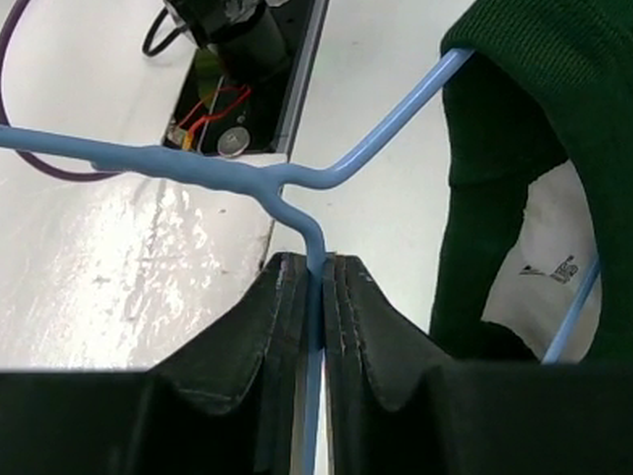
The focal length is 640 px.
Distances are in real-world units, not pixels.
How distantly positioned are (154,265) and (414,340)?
0.43 metres

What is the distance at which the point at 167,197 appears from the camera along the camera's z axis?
53.0 centimetres

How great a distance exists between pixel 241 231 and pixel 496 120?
34.4cm

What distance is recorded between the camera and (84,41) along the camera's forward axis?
691mm

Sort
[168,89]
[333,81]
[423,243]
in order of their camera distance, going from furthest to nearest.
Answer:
[168,89] → [333,81] → [423,243]

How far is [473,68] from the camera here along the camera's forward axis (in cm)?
15.2

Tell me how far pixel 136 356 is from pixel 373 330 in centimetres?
40.0

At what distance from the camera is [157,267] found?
49.6cm

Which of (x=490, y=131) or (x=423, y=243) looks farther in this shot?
(x=423, y=243)

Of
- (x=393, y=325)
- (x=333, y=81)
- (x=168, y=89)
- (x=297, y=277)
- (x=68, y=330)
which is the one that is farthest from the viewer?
(x=168, y=89)

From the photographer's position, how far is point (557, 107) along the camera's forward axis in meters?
0.14

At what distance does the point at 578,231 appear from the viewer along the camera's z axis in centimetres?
18.0

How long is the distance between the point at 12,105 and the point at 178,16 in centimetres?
29.9

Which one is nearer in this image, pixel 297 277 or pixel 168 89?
pixel 297 277

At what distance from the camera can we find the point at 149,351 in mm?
462

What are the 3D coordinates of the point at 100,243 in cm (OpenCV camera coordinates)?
(-17.9, 0.4, 53.1)

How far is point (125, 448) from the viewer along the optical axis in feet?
0.11

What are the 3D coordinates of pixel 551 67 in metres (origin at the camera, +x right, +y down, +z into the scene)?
(0.051, -0.037, 0.135)

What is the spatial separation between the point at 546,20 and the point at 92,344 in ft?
1.41

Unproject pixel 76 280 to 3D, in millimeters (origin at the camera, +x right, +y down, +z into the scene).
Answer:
(-194, 34, 520)

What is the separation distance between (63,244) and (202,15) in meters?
0.23

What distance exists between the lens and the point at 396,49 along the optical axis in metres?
0.53

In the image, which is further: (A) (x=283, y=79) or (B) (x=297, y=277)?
(A) (x=283, y=79)
